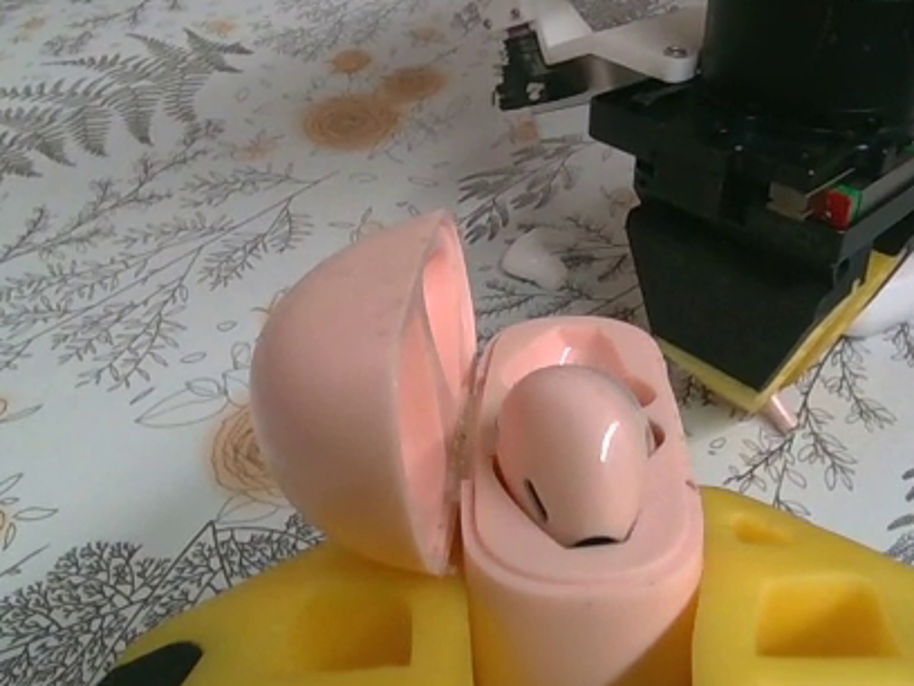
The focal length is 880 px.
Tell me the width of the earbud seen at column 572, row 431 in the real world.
13 mm
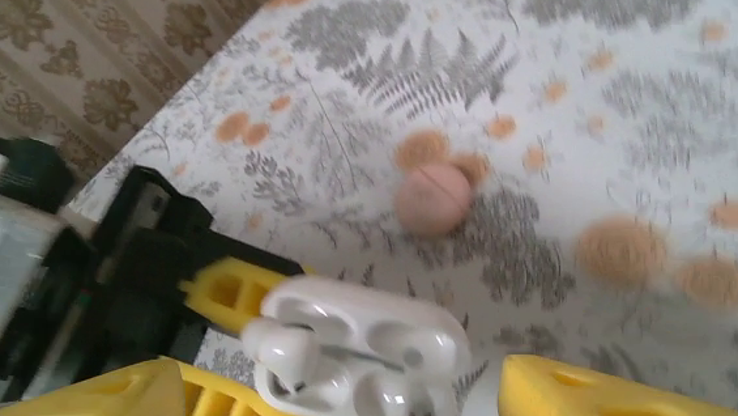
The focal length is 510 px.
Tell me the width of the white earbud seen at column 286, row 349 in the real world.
15 mm
